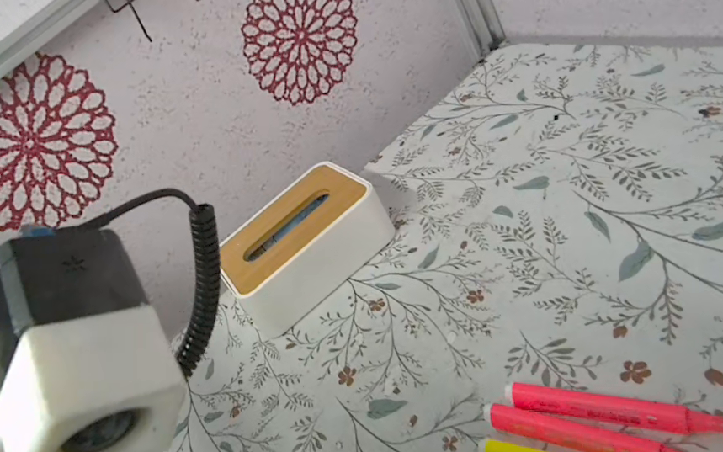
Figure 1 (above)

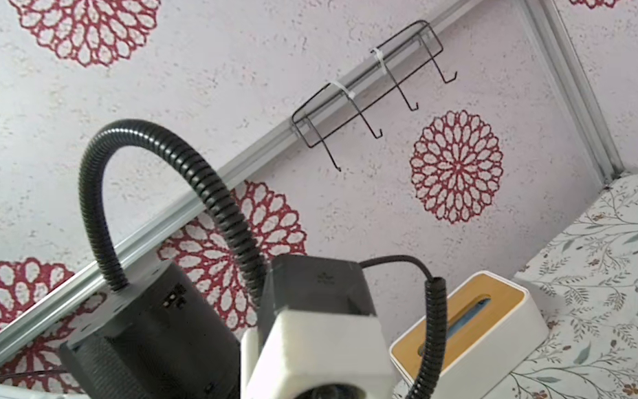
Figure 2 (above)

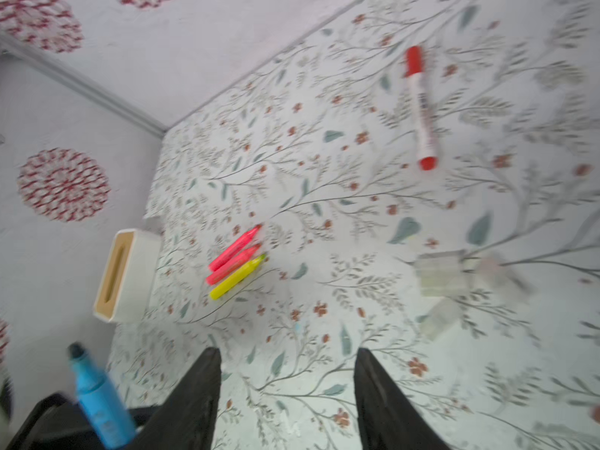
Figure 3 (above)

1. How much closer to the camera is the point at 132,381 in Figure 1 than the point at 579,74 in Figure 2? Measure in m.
0.639 m
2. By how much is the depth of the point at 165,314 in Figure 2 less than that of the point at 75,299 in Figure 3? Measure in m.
0.377 m
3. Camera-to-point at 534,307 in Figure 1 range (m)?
0.497 m
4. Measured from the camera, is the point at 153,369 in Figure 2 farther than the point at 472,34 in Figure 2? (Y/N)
N
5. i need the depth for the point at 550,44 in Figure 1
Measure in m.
0.767 m
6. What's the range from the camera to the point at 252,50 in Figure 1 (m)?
0.709 m
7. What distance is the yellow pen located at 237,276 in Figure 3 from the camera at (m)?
0.369 m
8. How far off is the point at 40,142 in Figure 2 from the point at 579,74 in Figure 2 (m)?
0.802 m
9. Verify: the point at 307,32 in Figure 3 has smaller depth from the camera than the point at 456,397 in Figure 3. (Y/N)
N
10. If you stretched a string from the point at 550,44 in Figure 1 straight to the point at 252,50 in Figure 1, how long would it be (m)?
0.365 m
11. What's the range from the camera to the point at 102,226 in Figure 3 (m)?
0.645 m
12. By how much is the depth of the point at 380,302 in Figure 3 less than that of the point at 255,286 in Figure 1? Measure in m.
0.308 m
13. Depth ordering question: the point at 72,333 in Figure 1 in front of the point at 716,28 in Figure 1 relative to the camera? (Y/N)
Y
